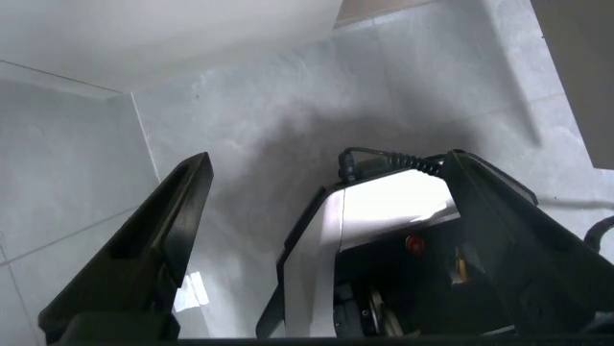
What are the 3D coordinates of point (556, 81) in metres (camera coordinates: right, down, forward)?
(0.564, -0.213, 0.704)

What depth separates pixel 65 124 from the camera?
17.80 inches

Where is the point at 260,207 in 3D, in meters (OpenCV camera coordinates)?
(-0.104, 0.069, 0.700)

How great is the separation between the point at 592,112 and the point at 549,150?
0.586 feet

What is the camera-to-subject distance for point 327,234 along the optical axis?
0.480 m

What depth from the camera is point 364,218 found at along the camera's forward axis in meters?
0.481

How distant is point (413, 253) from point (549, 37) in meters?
0.466

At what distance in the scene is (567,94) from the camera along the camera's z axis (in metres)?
0.589

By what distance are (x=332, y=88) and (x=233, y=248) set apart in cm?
41.6

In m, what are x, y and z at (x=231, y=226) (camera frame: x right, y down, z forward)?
(-0.169, 0.112, 0.701)

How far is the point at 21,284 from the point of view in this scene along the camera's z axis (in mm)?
339

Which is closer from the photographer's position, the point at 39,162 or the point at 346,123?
the point at 39,162

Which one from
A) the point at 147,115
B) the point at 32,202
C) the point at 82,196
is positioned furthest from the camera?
the point at 147,115

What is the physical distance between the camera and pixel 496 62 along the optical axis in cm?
68.9

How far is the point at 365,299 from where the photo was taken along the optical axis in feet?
1.710

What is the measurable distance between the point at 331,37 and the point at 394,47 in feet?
0.450

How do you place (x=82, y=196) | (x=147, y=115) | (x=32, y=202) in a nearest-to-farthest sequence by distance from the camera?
1. (x=32, y=202)
2. (x=82, y=196)
3. (x=147, y=115)

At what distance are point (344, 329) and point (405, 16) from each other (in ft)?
2.056

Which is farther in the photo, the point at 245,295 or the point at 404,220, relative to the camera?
the point at 245,295

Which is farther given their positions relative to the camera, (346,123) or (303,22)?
(346,123)

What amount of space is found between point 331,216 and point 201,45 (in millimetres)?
293

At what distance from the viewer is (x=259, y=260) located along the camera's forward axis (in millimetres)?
722

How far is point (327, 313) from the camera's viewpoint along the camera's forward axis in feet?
1.671
